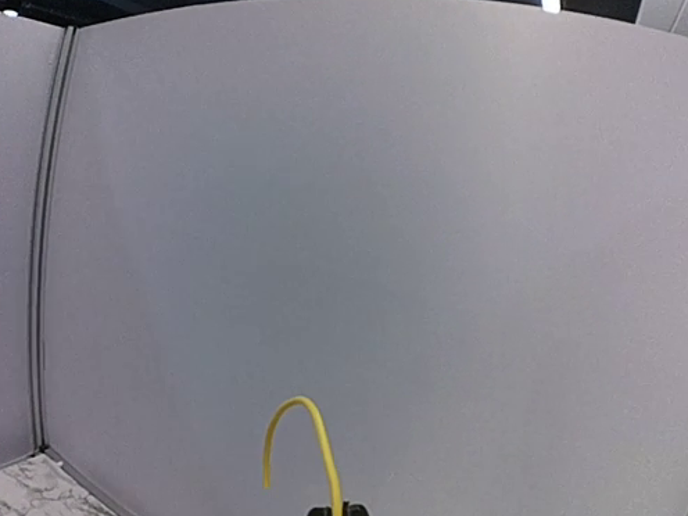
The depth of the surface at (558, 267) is 0.48 metres.
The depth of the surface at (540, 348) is 0.49 metres.
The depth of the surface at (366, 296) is 0.57 metres.
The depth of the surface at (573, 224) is 0.47 metres.
